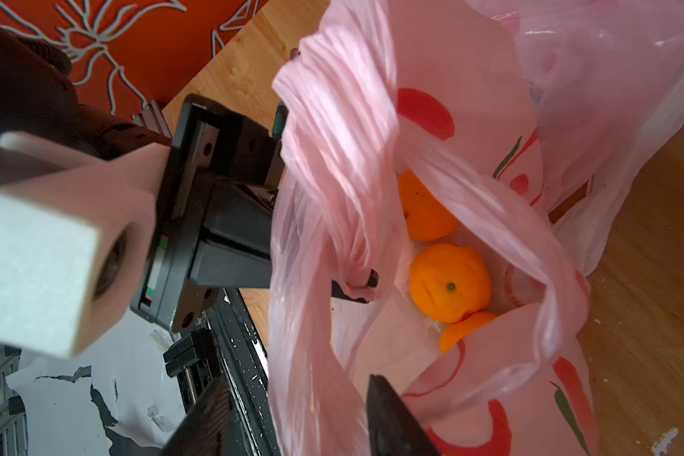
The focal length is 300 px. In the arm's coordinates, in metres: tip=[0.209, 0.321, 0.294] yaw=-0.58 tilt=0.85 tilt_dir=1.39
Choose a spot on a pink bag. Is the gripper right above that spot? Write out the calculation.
Pink bag: at (614, 26)
Spot straight below the gripper: (398, 343)
Offset right in the image ~ 0.234 m
Offset up in the image ~ 0.283 m
Image right, in the arm's axes = (cos(yaw), sin(yaw)) = (cos(-0.58), sin(-0.58)) = (0.836, -0.548)
Image up, in the arm's axes = (-sin(yaw), cos(yaw)) = (0.548, 0.836)
Move = offset right * image right + offset up * image up = 0.234 * (0.836, -0.548) + 0.283 * (0.548, 0.836) = (0.351, 0.108) m
New position = tip + move = (0.209, 0.321) + (0.351, 0.108) = (0.560, 0.429) m
Length of the move = sqrt(0.351**2 + 0.108**2) = 0.367 m
Lined up (within 0.02 m)? 0.367 >= 0.02, so no
